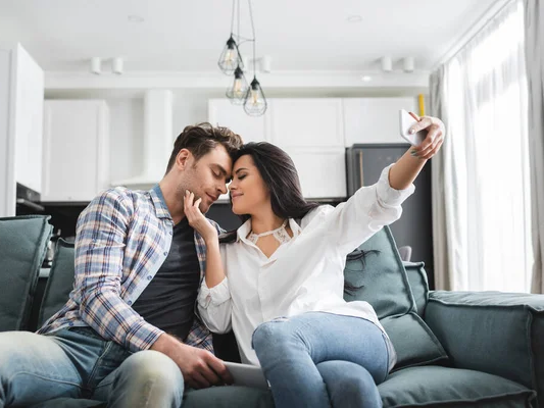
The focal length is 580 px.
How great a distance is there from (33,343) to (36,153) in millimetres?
3862

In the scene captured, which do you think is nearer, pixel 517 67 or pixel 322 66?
pixel 517 67

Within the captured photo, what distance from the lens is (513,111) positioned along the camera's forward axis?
4301 mm

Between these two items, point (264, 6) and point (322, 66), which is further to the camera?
point (322, 66)

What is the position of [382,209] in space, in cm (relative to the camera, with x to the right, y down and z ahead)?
(29, 1, 154)

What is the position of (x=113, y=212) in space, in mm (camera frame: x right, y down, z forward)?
(-441, 24, 1610)

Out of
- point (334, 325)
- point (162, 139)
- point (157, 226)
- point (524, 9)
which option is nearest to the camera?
point (334, 325)

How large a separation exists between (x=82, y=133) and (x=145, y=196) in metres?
4.23

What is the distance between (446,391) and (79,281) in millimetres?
945

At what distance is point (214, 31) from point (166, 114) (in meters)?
1.24

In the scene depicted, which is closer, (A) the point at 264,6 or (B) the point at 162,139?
(A) the point at 264,6

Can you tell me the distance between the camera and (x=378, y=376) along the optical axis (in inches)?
56.8

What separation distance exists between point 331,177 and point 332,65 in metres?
1.10

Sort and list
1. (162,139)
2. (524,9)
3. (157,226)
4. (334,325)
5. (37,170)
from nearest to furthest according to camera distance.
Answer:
(334,325) < (157,226) < (524,9) < (37,170) < (162,139)

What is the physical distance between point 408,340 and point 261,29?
3.67 metres

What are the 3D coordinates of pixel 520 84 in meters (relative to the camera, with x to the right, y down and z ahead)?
(1.76, -0.85, 4.18)

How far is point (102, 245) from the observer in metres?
1.55

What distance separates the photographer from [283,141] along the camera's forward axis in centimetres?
579

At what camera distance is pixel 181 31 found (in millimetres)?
4796

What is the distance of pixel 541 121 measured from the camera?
3.67 meters

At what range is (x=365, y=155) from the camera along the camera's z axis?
5.52 m

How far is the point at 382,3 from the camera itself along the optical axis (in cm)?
440

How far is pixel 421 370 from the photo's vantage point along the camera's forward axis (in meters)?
1.51
